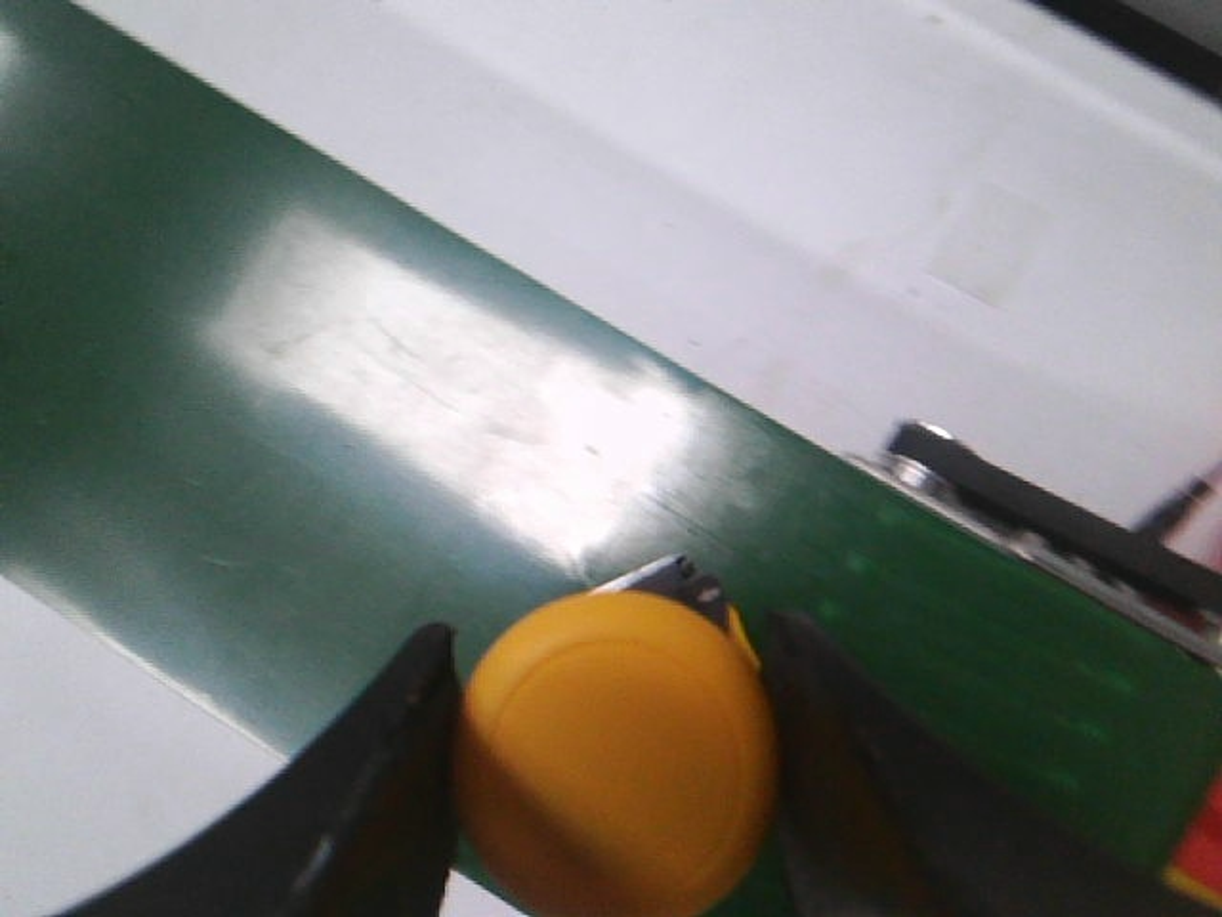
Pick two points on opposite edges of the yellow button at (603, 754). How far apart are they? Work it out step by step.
True size ≈ 3.4 cm
Endpoints: (457, 754), (776, 754)
Size in the image = 776 − 457 = 319 px
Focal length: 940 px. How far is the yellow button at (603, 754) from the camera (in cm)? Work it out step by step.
Depth = focal length × true size ÷ size in the image = 940 × 3.4 ÷ 319 = 10.0 cm
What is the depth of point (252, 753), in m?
0.322
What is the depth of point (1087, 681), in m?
0.245
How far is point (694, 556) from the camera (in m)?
0.254
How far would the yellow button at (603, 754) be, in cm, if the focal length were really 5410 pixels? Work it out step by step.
Depth = focal length × true size ÷ size in the image = 5410 × 3.4 ÷ 319 = 57.7 cm
